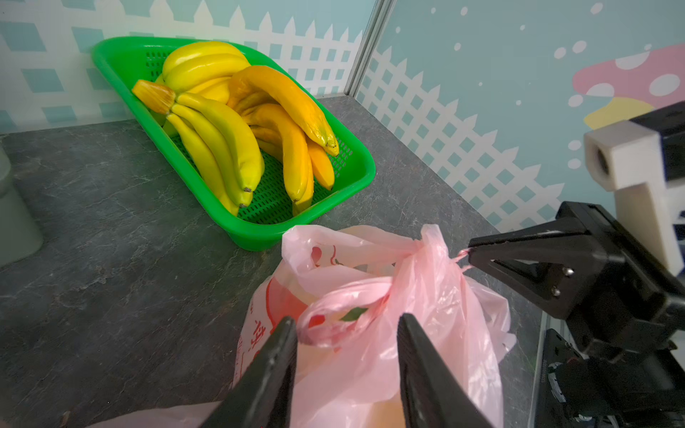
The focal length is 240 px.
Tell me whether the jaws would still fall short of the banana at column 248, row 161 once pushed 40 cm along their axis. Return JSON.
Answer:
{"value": false}
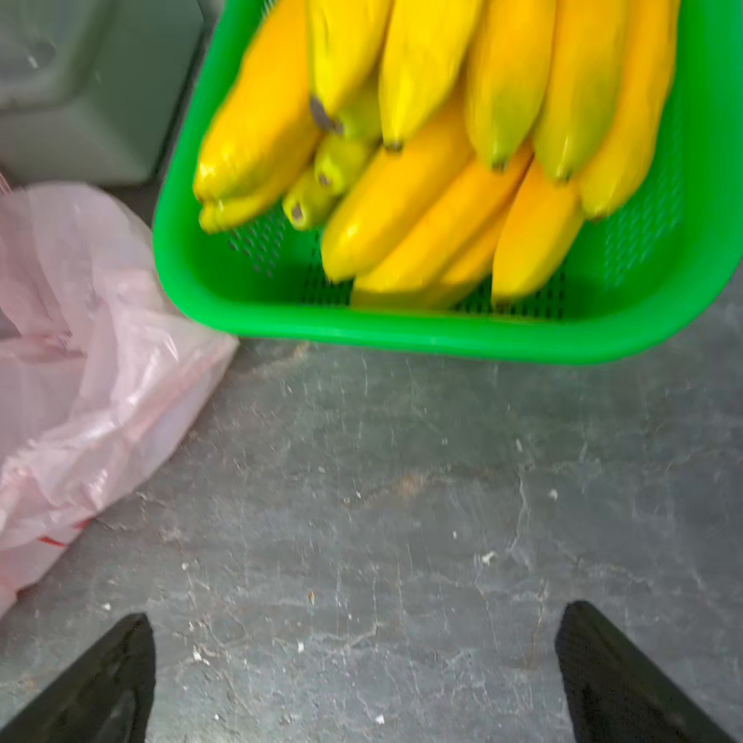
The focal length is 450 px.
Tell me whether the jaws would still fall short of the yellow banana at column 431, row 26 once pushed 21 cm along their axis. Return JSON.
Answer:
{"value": false}
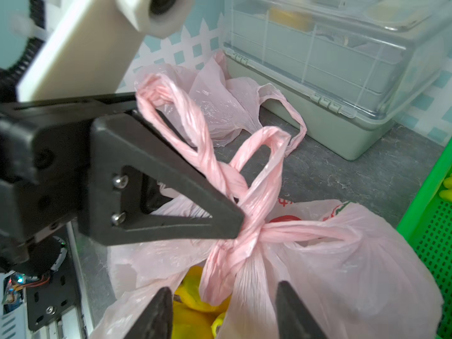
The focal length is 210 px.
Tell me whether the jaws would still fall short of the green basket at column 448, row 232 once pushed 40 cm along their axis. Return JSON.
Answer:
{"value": false}
